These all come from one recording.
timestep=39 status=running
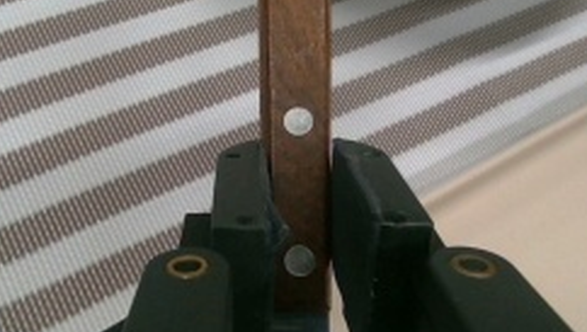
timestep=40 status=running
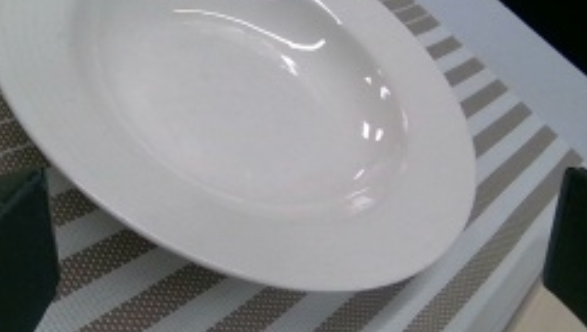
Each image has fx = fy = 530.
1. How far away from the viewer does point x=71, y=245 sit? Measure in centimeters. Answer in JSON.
{"value_cm": 16.8}
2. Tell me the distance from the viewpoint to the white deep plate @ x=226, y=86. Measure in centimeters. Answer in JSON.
{"value_cm": 24.7}
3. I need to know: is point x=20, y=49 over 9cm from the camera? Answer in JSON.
{"value": true}
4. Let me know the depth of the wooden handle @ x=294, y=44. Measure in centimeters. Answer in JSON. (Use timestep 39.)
{"value_cm": 9.8}
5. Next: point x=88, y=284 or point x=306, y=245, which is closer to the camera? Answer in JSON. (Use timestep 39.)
{"value": "point x=306, y=245"}
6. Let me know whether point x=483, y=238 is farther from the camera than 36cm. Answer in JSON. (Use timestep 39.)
{"value": false}
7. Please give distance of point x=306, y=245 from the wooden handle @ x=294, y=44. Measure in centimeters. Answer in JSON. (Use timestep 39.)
{"value_cm": 3.7}
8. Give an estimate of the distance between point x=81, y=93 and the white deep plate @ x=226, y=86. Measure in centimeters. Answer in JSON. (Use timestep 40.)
{"value_cm": 8.5}
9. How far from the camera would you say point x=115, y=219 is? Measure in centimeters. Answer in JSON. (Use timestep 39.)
{"value_cm": 16.2}
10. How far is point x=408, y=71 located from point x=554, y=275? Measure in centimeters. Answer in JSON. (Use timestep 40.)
{"value_cm": 18.8}
